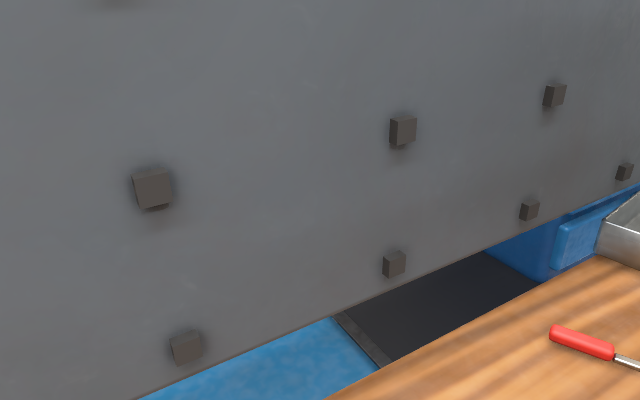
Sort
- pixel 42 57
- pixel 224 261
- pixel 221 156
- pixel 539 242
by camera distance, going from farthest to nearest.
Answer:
pixel 539 242, pixel 224 261, pixel 221 156, pixel 42 57

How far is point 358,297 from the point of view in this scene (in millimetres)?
637

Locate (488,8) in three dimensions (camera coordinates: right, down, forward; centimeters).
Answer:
(21.0, -23.8, 55.4)

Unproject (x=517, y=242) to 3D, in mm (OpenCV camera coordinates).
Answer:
(968, 208, 2183)

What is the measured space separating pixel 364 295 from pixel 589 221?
1.83 meters

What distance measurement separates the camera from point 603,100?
776 mm

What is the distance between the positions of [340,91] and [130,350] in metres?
0.36

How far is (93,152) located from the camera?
382mm

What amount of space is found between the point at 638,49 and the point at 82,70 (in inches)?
34.02

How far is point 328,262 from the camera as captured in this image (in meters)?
0.58

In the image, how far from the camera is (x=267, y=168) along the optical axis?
0.48 m

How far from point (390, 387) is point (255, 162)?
1.308 feet

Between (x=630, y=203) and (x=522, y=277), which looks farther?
(x=522, y=277)

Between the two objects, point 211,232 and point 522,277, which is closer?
point 211,232

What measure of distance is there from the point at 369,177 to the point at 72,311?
1.161ft

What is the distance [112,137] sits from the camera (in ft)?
1.26

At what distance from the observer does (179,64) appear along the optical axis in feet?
1.28

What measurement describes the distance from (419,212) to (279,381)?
4.266 feet

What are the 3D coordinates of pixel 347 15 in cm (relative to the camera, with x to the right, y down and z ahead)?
(2.8, -18.9, 45.7)

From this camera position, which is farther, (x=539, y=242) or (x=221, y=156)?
(x=539, y=242)

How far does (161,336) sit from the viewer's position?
489 mm

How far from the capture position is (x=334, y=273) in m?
0.59

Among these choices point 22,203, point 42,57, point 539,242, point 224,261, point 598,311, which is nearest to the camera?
point 42,57
